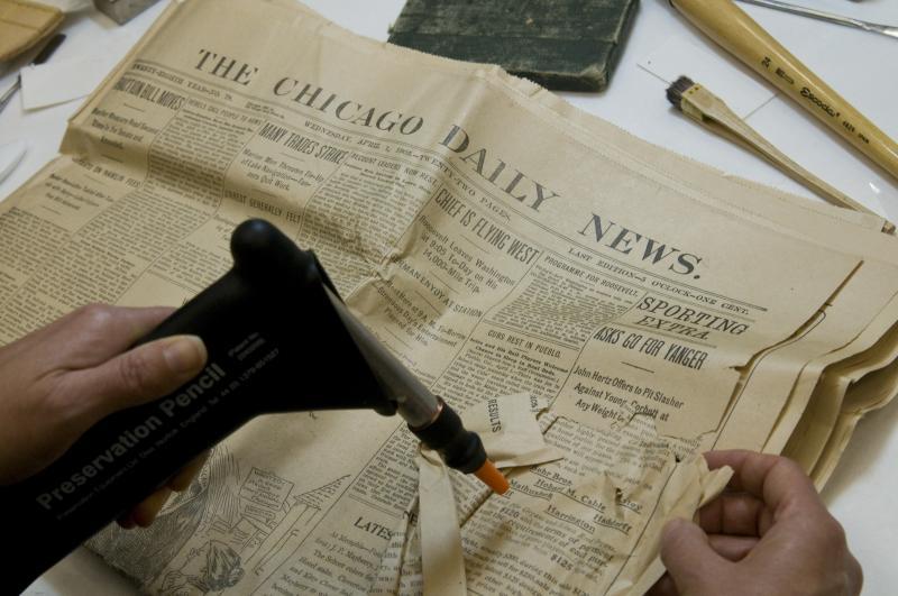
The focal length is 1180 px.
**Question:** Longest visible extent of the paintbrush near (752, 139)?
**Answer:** ~17.0 centimetres

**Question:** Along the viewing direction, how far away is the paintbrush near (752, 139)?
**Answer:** ~74.9 centimetres

